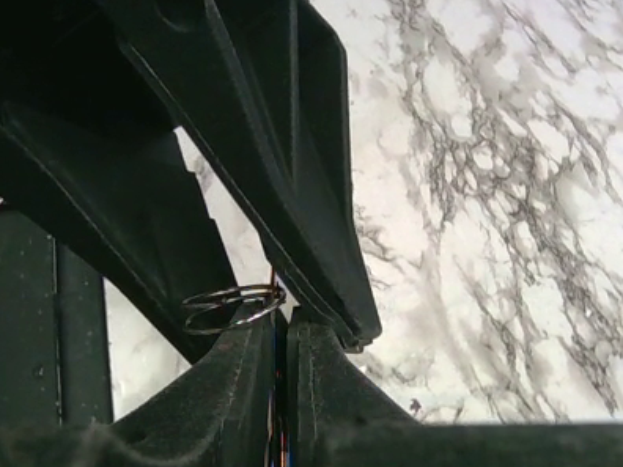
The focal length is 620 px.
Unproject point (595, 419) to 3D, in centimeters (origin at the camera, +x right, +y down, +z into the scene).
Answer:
(22.4, 14.7, 48.1)

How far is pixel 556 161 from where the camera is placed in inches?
24.92

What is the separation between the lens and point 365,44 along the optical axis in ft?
2.142

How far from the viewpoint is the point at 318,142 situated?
154mm

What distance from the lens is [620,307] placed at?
0.550 metres

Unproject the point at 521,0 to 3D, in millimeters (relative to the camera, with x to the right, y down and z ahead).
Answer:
(267, -296, 782)

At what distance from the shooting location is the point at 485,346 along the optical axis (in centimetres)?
49.1

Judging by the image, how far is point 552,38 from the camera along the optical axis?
75.4cm

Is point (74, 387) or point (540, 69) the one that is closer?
point (74, 387)

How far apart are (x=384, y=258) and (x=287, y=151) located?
1.268 ft

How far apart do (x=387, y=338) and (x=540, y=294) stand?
156 mm

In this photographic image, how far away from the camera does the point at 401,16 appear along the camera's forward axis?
0.697 meters

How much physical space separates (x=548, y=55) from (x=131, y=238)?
2.331 ft

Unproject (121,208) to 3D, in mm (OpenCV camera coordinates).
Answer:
(-41, -5, 132)

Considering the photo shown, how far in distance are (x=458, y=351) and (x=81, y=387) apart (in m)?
0.278

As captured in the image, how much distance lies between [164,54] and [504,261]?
0.479 meters

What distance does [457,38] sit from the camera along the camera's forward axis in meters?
0.702

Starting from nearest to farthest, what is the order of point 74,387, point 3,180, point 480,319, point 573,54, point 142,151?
point 3,180, point 142,151, point 74,387, point 480,319, point 573,54

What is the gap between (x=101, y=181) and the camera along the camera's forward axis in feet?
0.429

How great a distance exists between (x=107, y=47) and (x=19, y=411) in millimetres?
319

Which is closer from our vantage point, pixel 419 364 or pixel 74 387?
pixel 74 387

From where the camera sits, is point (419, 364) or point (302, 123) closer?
point (302, 123)

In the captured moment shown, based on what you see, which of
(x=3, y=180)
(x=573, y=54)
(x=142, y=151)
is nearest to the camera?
(x=3, y=180)
